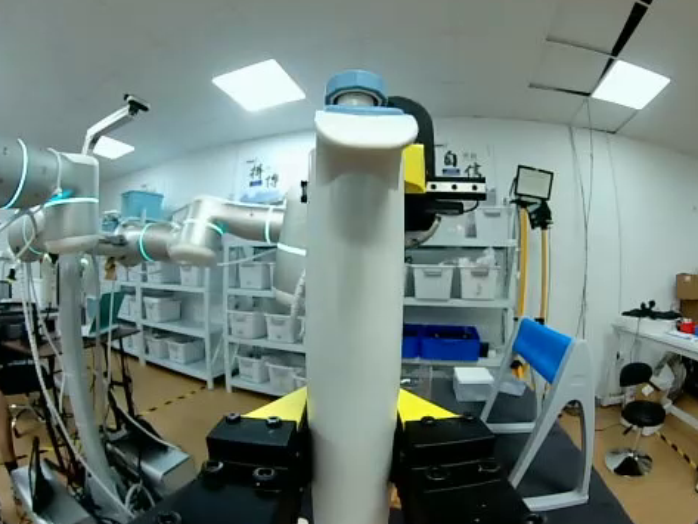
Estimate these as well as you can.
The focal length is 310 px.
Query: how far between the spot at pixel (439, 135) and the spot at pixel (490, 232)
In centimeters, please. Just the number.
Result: 119
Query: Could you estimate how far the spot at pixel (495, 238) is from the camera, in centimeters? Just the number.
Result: 201
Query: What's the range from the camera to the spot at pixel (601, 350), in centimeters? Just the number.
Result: 210
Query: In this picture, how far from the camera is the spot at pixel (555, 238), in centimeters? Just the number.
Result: 231
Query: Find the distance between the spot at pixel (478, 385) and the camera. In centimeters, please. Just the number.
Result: 76
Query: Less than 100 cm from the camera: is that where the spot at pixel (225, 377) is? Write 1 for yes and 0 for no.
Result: 0
